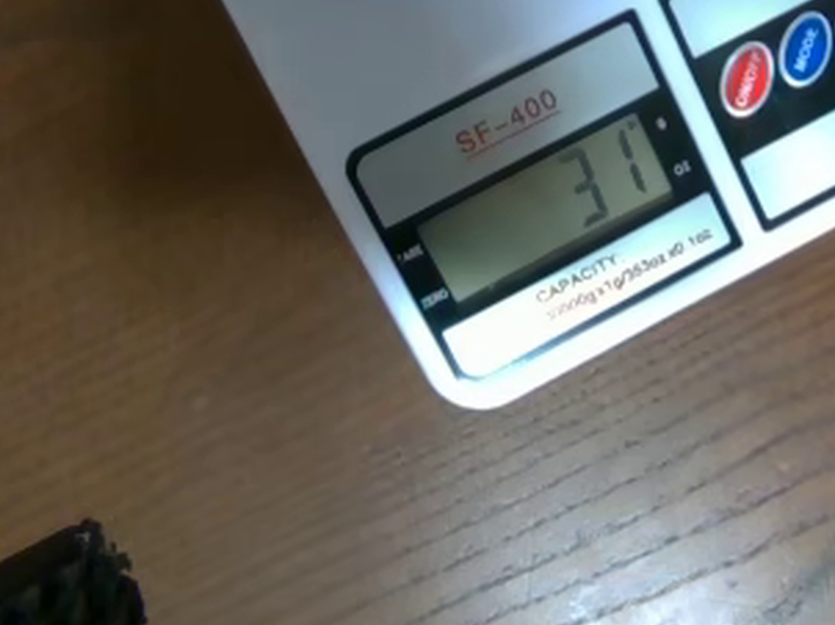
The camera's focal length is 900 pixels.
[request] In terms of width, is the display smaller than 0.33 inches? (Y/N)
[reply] N
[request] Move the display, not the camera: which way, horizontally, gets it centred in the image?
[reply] left
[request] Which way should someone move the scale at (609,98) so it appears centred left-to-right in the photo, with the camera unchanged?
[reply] left
